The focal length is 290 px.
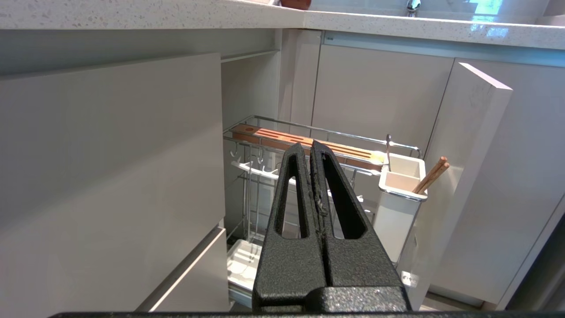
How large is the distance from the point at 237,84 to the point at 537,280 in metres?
0.981

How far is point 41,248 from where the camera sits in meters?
0.260

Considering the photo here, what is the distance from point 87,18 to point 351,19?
59.4 cm

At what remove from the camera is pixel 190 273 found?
519 mm

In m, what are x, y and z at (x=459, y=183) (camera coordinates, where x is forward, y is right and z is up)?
(0.396, 0.245, -0.026)

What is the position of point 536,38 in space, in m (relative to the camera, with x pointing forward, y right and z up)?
(0.570, 0.508, 0.252)

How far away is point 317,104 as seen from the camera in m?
0.809

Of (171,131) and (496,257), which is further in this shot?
(496,257)

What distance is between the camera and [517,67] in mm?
615

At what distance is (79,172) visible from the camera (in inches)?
10.79

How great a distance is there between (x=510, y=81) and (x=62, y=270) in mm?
849

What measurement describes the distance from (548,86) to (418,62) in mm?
264

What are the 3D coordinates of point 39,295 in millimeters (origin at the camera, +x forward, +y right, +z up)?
(269, -227, -122)

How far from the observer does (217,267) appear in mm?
625

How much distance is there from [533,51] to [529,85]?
0.232 ft

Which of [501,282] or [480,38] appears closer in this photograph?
[480,38]

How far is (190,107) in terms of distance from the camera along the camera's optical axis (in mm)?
411

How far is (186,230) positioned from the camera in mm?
476

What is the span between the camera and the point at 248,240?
913mm

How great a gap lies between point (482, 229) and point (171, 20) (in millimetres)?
887

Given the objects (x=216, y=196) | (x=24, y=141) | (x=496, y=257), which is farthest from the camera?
(x=496, y=257)

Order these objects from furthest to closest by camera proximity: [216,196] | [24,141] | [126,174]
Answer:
[216,196], [126,174], [24,141]

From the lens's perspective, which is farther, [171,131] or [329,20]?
[329,20]
